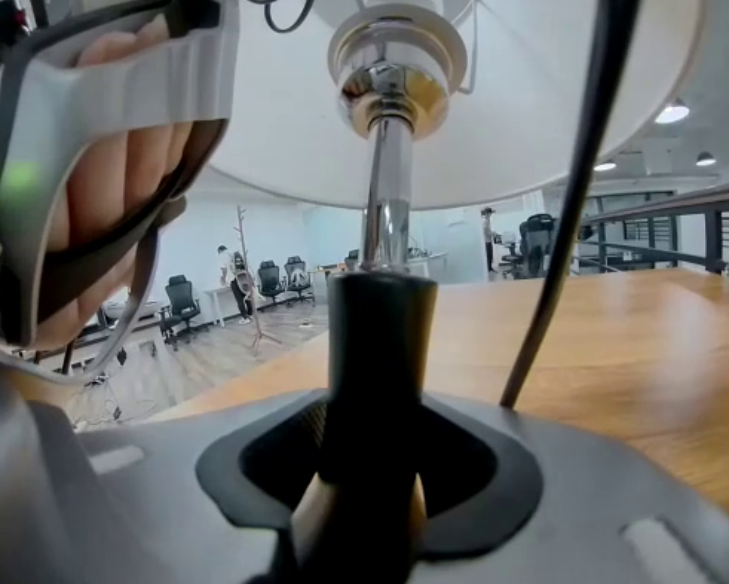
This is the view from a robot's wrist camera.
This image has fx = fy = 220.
[request] Can you tell how far the spot at pixel x=198, y=287 is from the camera? [metres] Roughly is fine. Format: JSON
[reply] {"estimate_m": 3.8}
[request] Can you tell how far the spot at pixel x=551, y=225 is from the camera? [metres] Roughly is fine. Format: JSON
[reply] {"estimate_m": 1.9}
[request] Can you tell how far the spot at pixel x=536, y=253 is from the camera? [metres] Roughly is fine. Format: JSON
[reply] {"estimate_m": 2.1}
[request] Can you tell how far the spot at pixel x=452, y=257 is from the camera? [metres] Roughly is fine. Format: JSON
[reply] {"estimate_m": 3.7}
[request] Can you tell how far the spot at pixel x=216, y=382 is from the camera? [metres] Roughly is fine. Format: JSON
[reply] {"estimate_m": 1.8}
[request] Can you tell how far the spot at pixel x=541, y=250 is from the camera? [metres] Roughly is fine. Format: JSON
[reply] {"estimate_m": 2.1}
[request] What's the straight distance from the spot at pixel x=541, y=250 over to the spot at pixel x=198, y=287? [metres] Roughly is fine. Format: JSON
[reply] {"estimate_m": 5.4}
[request] How far off is the spot at pixel x=452, y=257 from the spot at pixel x=216, y=382? [metres] Roughly is fine. Format: JSON
[reply] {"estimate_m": 3.7}
